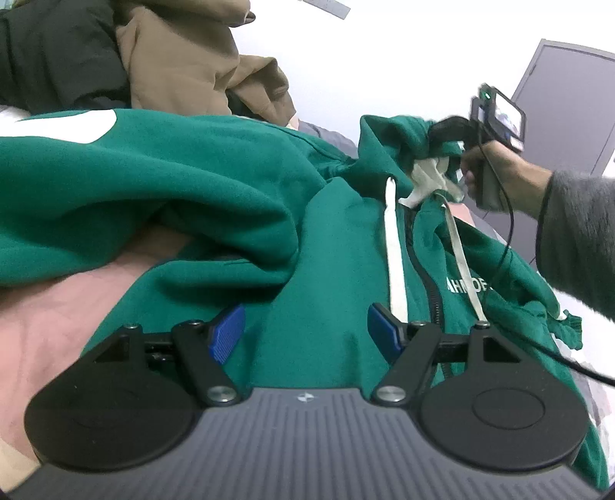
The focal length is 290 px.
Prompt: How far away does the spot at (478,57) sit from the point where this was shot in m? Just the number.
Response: 1.31

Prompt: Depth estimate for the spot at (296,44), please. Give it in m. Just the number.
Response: 1.29

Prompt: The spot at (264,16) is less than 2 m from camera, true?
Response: yep

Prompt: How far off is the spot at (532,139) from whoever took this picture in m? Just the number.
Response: 1.29

